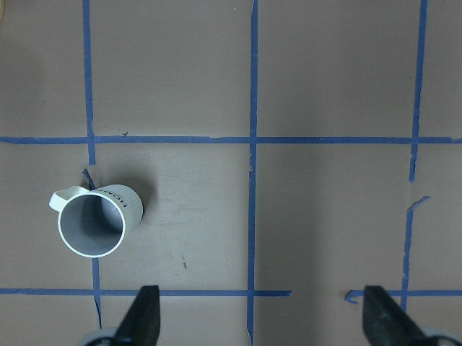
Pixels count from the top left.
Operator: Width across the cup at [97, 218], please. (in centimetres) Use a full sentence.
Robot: For the cup at [97, 218], the width is 10.6 centimetres.
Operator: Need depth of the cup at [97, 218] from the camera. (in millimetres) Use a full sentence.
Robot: Seen from the camera, the cup at [97, 218] lies at a depth of 503 millimetres.
